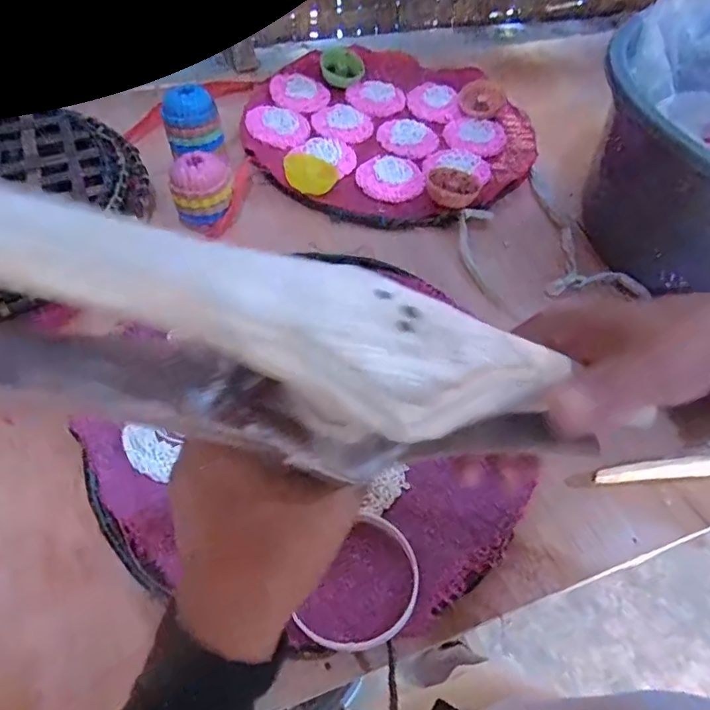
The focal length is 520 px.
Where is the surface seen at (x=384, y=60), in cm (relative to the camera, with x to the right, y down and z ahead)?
(4.2, -42.0, 73.7)

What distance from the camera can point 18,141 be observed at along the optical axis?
0.555 m

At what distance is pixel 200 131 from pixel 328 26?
502 mm

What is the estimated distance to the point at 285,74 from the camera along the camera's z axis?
0.698 m

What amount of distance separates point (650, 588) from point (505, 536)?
3.661 feet

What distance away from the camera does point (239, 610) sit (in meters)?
0.186

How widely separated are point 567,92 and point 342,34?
1.386 feet

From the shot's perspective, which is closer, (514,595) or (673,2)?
(514,595)

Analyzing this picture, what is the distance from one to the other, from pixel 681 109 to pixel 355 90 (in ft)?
1.286

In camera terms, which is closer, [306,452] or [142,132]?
[306,452]

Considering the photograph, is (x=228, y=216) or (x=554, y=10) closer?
(x=228, y=216)

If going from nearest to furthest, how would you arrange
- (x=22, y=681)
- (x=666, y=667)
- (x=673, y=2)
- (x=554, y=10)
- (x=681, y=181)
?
(x=22, y=681) → (x=681, y=181) → (x=673, y=2) → (x=554, y=10) → (x=666, y=667)

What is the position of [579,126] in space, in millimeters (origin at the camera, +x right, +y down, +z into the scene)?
(322, -328, 741)

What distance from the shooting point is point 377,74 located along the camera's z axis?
2.400 feet

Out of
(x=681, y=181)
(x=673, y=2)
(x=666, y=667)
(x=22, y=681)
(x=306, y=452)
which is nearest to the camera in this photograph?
(x=306, y=452)

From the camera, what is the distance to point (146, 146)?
612 mm

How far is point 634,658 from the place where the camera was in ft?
3.751

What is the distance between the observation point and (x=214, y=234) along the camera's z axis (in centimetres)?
54.5

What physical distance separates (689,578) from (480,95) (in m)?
1.195

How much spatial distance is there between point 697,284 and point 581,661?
1020mm

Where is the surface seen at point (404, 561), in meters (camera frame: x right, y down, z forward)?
(0.035, 0.145, 0.362)

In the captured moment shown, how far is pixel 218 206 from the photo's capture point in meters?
0.535

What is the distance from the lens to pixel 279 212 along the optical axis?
0.568 m
